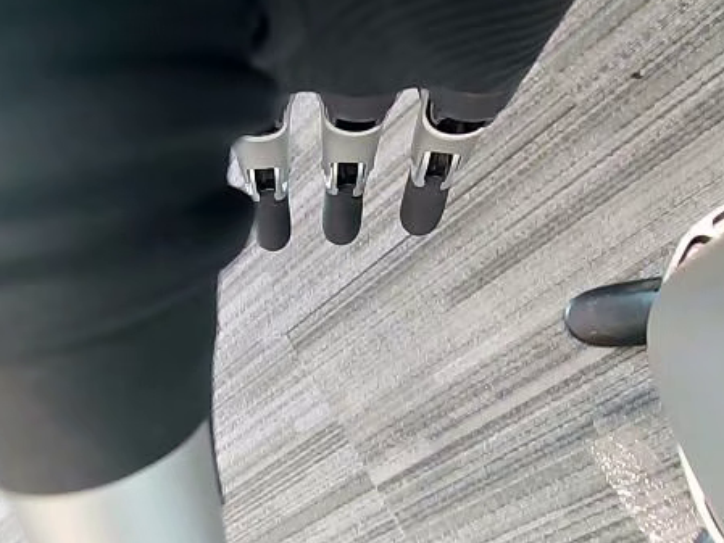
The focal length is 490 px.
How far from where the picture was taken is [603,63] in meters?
0.571

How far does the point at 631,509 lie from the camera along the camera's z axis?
1.816 ft

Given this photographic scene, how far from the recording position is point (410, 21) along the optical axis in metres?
0.073

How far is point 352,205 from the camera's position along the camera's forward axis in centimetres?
18.9

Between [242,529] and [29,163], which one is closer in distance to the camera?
[29,163]

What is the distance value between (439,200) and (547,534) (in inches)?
21.89

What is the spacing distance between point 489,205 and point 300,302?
29.1 cm

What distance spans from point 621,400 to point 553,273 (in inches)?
6.05

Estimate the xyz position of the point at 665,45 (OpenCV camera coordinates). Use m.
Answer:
(0.316, -0.237, 0.550)

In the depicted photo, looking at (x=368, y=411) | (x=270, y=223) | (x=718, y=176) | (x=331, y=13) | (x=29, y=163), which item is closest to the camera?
(x=29, y=163)

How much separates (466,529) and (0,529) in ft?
3.412

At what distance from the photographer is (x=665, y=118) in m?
0.549

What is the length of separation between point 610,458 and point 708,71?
1.370 ft

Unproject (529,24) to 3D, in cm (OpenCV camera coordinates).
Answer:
(2.7, -4.0, 8.3)

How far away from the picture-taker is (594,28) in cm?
57.5

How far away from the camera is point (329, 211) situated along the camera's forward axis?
0.194 metres

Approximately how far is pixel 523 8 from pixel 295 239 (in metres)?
0.649

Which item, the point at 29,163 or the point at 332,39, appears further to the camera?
the point at 332,39

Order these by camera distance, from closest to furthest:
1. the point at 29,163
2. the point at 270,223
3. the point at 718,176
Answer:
the point at 29,163 → the point at 270,223 → the point at 718,176

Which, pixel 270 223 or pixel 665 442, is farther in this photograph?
pixel 665 442

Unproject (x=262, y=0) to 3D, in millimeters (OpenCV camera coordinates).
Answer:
(-11, -29, 52)

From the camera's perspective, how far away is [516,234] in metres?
0.600

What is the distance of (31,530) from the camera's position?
2.37 inches
